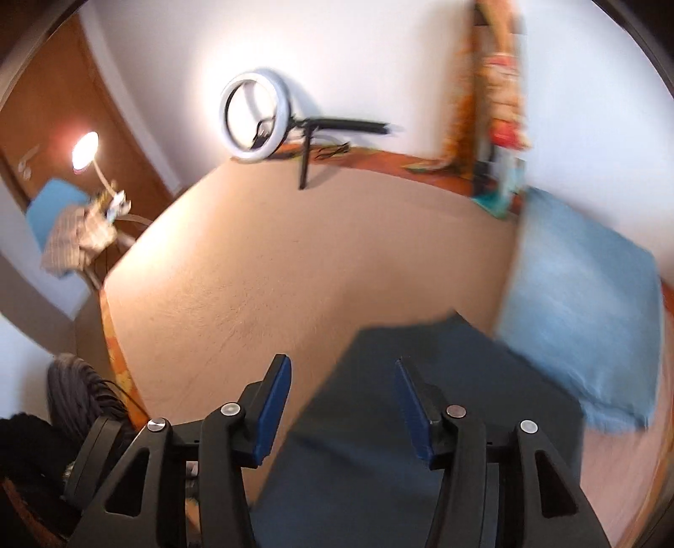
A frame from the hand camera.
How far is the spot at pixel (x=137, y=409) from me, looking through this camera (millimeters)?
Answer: The spot at pixel (x=137, y=409) sits about 253 millimeters away.
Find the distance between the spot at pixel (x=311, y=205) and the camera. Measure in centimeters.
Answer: It's about 39.9 centimeters away.
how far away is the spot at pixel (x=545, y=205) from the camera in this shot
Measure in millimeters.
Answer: Roughly 247 millimeters.
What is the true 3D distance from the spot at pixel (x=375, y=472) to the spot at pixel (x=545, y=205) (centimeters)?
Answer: I'd say 35.5 centimeters.
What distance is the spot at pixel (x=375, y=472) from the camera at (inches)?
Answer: Close to 6.2 inches.
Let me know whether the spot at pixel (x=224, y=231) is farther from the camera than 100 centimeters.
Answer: No.
